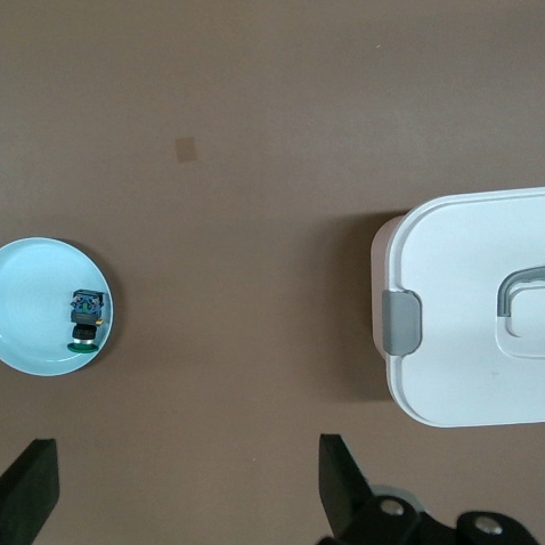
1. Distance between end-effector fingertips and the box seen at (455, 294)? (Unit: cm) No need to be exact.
36
